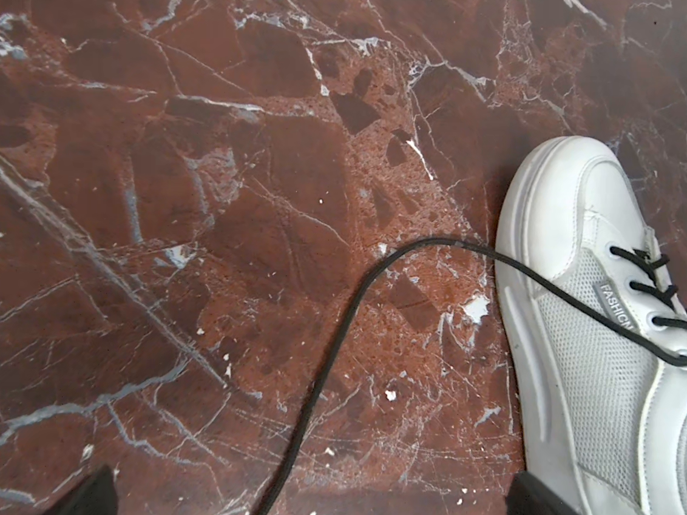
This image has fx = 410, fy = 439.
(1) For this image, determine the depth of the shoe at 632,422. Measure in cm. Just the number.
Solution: 19.1
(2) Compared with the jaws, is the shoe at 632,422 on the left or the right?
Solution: right
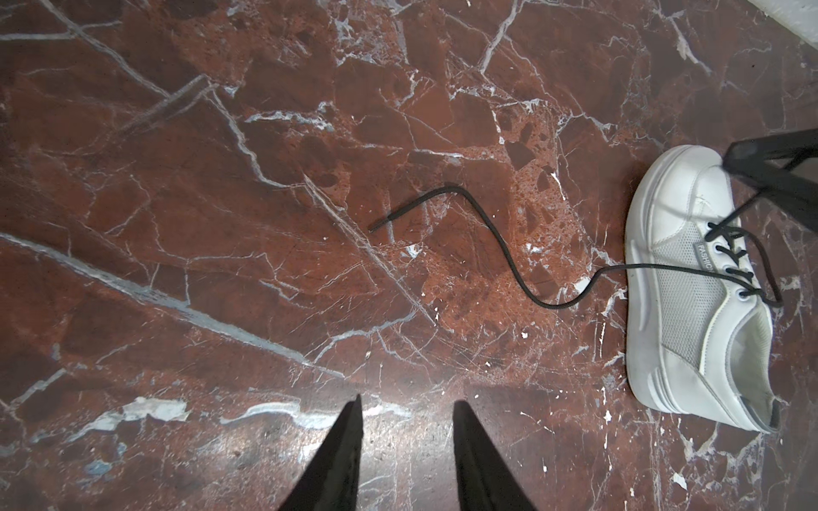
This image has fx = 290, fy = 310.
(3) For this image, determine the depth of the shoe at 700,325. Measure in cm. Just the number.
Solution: 23.9
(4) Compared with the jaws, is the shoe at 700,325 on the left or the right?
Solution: right
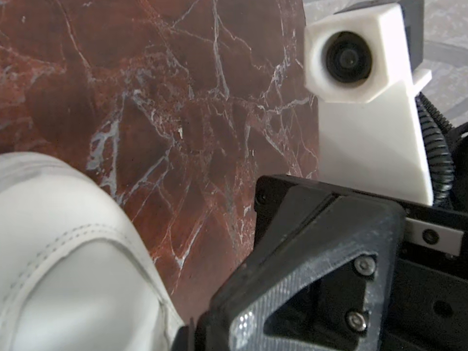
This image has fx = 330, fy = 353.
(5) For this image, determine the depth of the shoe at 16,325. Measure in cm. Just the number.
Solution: 7.7
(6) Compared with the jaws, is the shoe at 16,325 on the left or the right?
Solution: left
